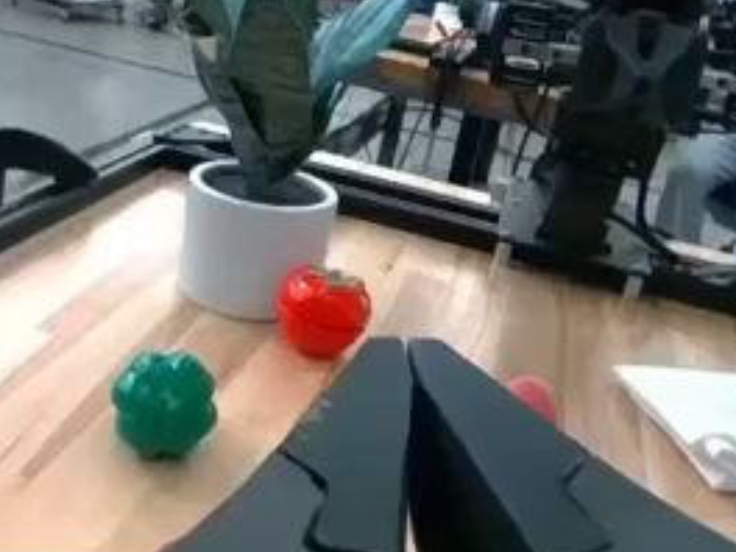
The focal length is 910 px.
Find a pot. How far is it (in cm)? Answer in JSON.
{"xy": [249, 238], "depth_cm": 54.5}
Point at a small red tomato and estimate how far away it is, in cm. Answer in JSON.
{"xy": [322, 299], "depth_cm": 51.6}
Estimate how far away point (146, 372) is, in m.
0.400
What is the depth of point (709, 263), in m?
0.771
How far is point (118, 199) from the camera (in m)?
0.724
